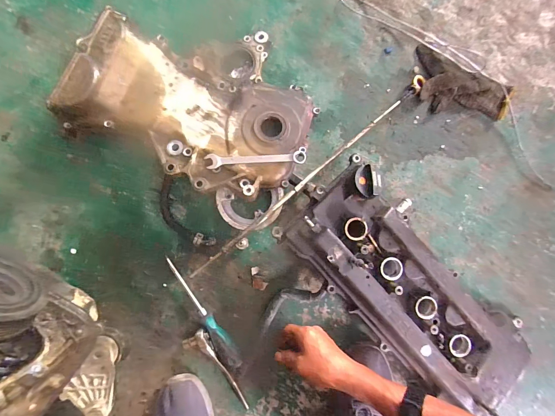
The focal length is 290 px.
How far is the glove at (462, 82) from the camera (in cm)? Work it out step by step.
Opposite edges: (415, 53), (509, 98)
Physical size across the line of sight ≈ 20.0 cm
Apparent size = √((509 − 415)² + (98 − 53)²) = 104 px
Distance = focal length × physical size / apparent size = 290 × 20.0 / 104 = 55.8 cm
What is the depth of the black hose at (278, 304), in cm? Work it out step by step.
Opposite edges: (260, 330), (326, 287)
Physical size across the line of sight ≈ 14.2 cm
Apparent size = √((326 − 260)² + (330 − 287)²) = 79 px
Distance = focal length × physical size / apparent size = 290 × 14.2 / 79 = 52.1 cm
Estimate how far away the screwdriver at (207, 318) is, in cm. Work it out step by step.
Opposite edges: (167, 256), (231, 370)
Physical size across the line of sight ≈ 23.5 cm
Apparent size = √((231 − 167)² + (370 − 256)²) = 131 px
Distance = focal length × physical size / apparent size = 290 × 23.5 / 131 = 52.0 cm
